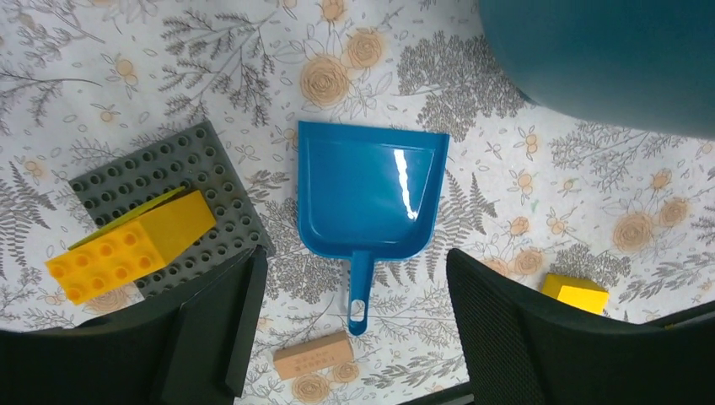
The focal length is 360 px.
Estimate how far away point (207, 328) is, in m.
0.094
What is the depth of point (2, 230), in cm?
31.3
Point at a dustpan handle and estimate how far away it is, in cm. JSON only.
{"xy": [363, 261], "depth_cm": 32.1}
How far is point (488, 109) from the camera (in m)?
0.310
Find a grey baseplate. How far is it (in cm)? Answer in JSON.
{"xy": [185, 160], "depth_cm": 29.6}
